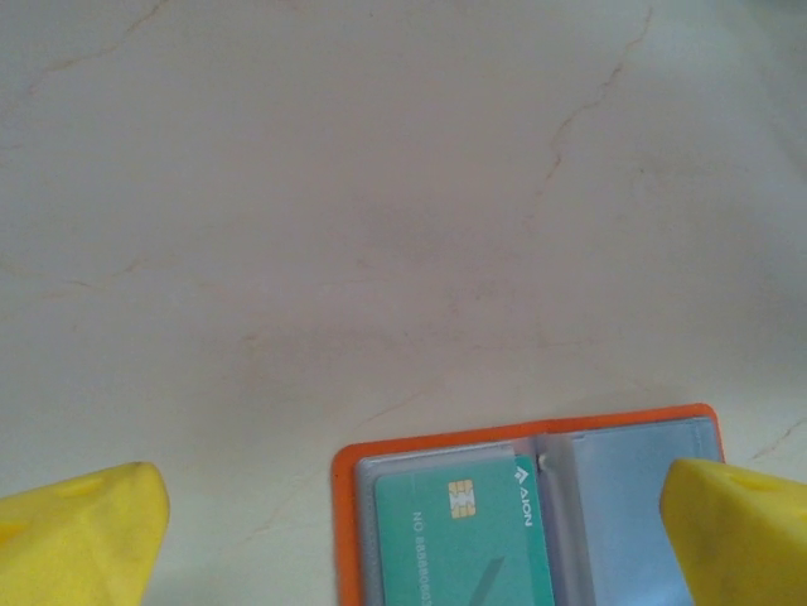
Gripper-to-teal credit card alignment offset, please. Use centimeters. Return JSON. Positive means right and down.
=> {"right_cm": 1.6, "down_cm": 5.7}
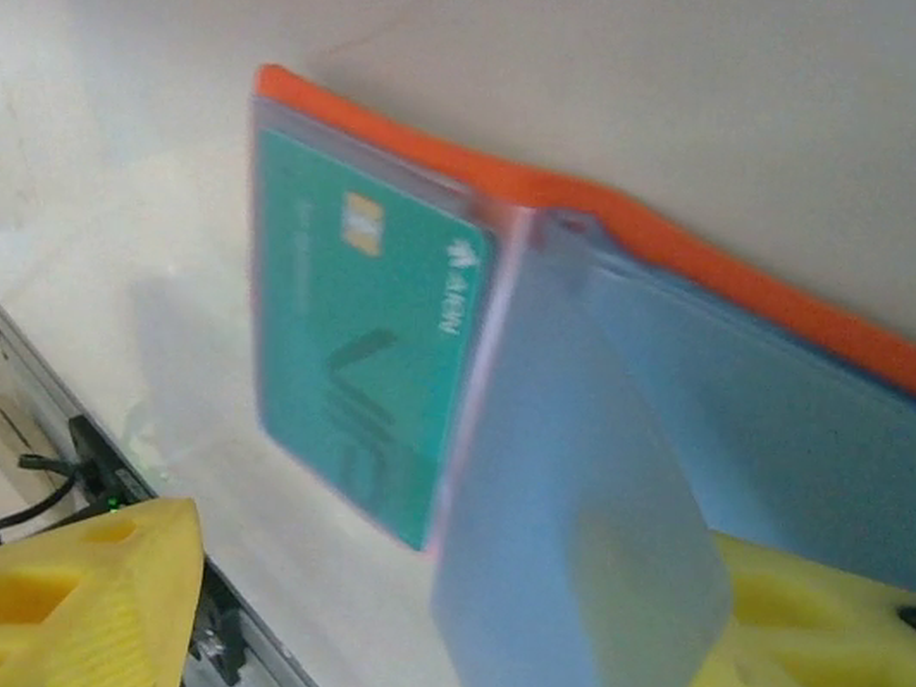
Gripper-to-teal credit card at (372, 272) alignment offset, please. Use centimeters. Return JSON. Positive means right and down.
=> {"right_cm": -0.4, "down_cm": -1.8}
